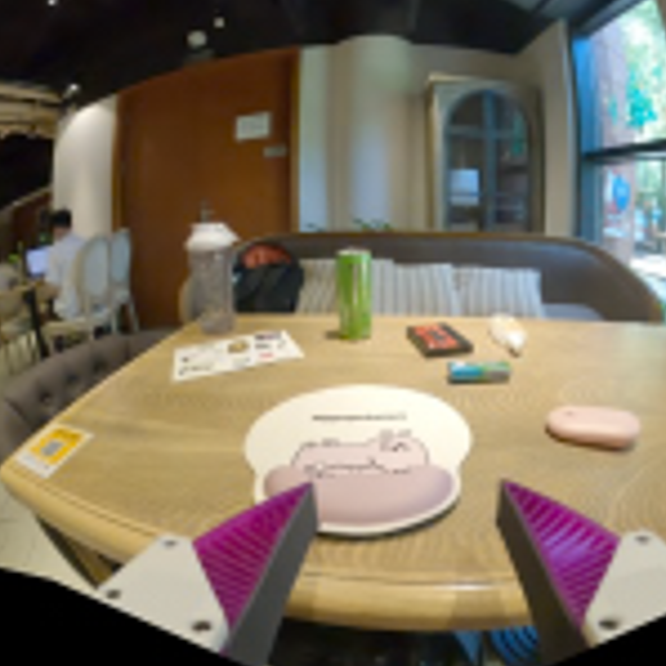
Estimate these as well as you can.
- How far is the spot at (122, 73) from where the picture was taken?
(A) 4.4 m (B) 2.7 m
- B
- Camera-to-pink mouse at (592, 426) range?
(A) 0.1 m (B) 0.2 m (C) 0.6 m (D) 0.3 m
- D
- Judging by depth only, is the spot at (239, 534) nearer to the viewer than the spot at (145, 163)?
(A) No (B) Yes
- B
